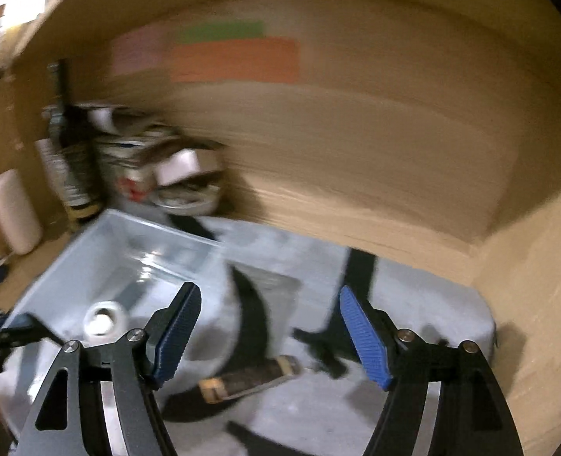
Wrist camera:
Depth to the surface at (158, 155), please. (in cm) Number only. 29.6
Along the viewing direction, how far away is the surface at (410, 218) (cm)? Number only. 31.5
How far from the camera would you say the surface at (403, 211) is (cm)? Number only. 31.4
Is the surface at (281, 421) farther from the camera than the surface at (295, 344)? No
distance camera the surface at (215, 38)
(in cm) Number only. 25.4
depth of the surface at (320, 63)
(in cm) Number only. 24.2
